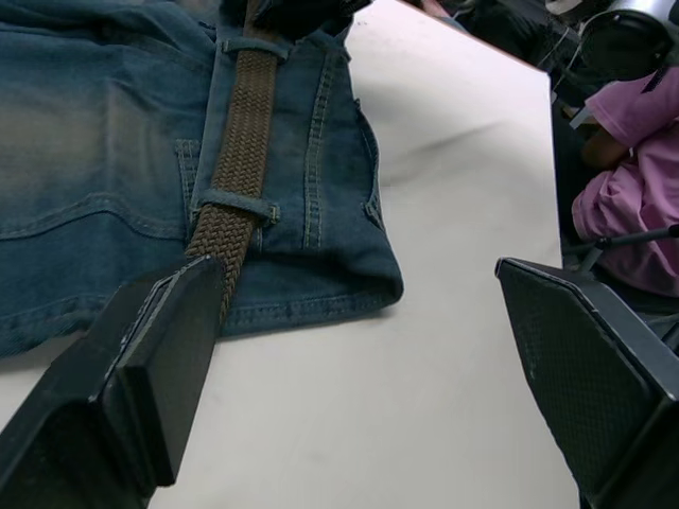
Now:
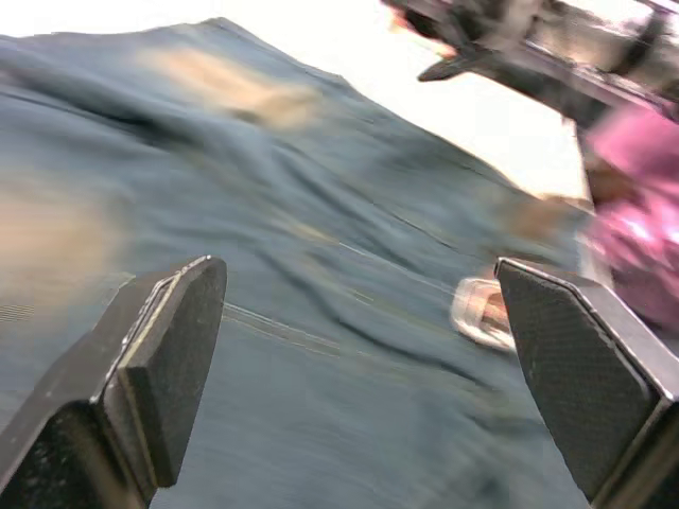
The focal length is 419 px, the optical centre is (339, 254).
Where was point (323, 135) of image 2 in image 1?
hidden
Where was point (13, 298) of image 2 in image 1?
out of view
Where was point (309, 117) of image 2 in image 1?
hidden
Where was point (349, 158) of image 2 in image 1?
hidden
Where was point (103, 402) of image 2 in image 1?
on the gripper
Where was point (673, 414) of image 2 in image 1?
on the gripper
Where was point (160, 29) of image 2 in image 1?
out of view
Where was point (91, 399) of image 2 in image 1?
on the gripper
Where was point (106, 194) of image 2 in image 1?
out of view
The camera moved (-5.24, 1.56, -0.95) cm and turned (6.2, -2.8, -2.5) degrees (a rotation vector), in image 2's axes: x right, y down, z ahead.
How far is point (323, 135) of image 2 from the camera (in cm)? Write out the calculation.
Same point in image 1: hidden, so can't triangulate
Estimated depth ≈ 38.5 cm
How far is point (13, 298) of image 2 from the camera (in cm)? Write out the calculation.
Same point in image 1: out of view, so can't triangulate
Estimated depth ≈ 20.6 cm
